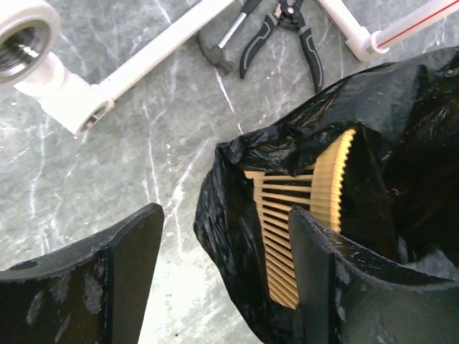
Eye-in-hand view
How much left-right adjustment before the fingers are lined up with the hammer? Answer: 1.1 inches left
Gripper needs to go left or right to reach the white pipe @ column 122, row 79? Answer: left
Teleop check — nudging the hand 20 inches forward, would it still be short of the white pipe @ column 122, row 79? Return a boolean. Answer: false
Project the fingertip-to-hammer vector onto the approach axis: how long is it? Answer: approx. 11.8 inches
